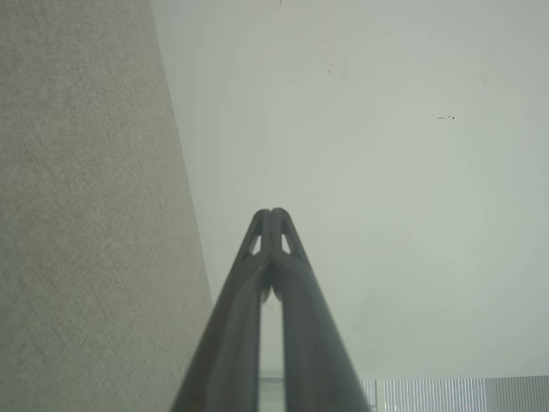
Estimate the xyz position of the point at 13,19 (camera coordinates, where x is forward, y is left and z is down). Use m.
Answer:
(0.140, 0.140, -0.100)

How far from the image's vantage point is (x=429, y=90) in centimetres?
54.4

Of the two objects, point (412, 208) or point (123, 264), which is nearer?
point (123, 264)

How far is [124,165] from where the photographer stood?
248 millimetres

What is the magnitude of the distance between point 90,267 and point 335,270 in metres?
0.732

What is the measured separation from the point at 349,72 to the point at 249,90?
0.197 metres

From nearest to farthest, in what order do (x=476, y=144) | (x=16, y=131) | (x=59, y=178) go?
(x=16, y=131) → (x=59, y=178) → (x=476, y=144)

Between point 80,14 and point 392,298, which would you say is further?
point 392,298

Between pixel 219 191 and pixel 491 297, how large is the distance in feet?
3.155

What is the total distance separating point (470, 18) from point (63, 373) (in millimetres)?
726

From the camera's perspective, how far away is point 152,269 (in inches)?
11.91

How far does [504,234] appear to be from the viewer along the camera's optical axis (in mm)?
762

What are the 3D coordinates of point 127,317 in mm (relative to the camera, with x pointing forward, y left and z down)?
(254, 133, 101)

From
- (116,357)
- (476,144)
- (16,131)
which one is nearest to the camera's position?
(16,131)

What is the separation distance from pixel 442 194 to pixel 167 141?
654 millimetres

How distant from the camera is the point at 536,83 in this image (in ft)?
1.736

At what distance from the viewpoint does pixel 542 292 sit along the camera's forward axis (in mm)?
892

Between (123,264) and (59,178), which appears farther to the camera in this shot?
(123,264)

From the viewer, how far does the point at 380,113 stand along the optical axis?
0.572 meters

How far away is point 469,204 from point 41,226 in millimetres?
838

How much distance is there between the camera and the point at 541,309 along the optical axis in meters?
0.893

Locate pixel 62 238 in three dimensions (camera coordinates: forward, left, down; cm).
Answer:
(18.0, 13.7, 2.1)

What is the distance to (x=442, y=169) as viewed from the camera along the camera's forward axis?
0.647 metres
